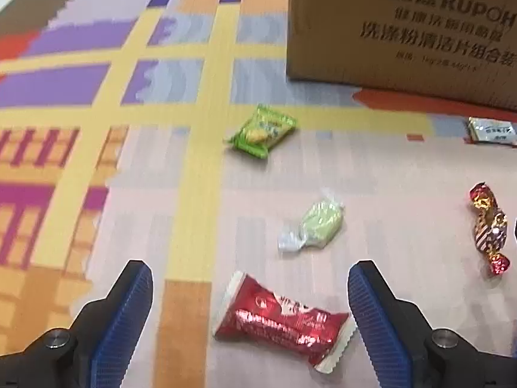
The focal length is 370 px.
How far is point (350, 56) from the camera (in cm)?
26.2
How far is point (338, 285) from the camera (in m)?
0.184
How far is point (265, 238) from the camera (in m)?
0.202
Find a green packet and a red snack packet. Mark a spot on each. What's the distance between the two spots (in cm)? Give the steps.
Green packet: pixel (265, 126), depth ≈ 24.1 cm
Red snack packet: pixel (252, 313), depth ≈ 15.7 cm
Gap in the image plane ≈ 9.4 cm
Depth gap = 24.1 - 15.7 = 8.4 cm
Total distance = √(gap in the image plane² + depth gap²) = √(9.4² + 8.4²) = 12.6 cm
